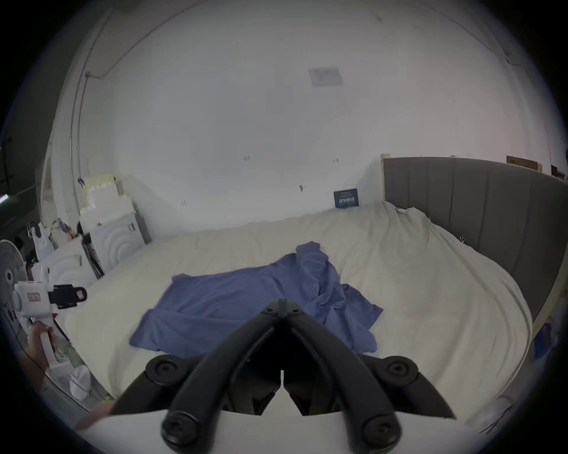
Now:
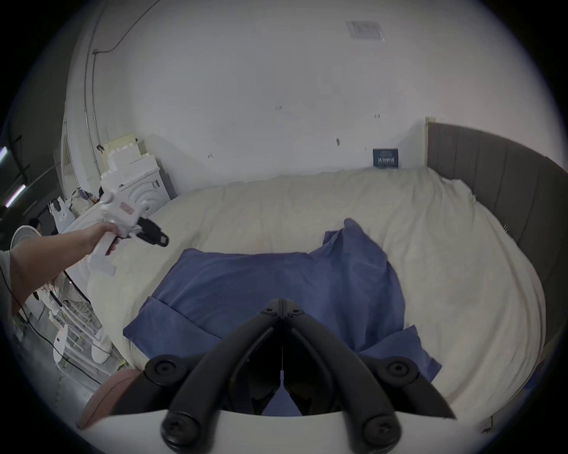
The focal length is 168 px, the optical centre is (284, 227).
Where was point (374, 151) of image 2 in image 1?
[335, 193]
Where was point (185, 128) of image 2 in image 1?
[161, 174]
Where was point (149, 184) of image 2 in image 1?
[125, 227]
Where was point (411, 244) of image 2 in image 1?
[366, 273]
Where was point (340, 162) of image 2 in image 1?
[305, 207]
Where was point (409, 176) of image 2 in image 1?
[368, 211]
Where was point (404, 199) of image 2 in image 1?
[361, 234]
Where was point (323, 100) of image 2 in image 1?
[287, 150]
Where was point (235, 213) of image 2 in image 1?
[208, 259]
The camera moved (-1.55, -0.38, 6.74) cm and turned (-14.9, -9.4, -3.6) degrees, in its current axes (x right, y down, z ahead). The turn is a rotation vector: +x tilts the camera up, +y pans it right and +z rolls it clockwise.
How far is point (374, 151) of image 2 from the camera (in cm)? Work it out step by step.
Match in image 1: (335, 193)
Lens distortion: too large to triangulate
Depth by eye ≈ 89.7 cm
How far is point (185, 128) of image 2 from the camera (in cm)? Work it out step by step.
Match in image 1: (161, 174)
Lens distortion: too large to triangulate
Depth by eye ≈ 110.1 cm
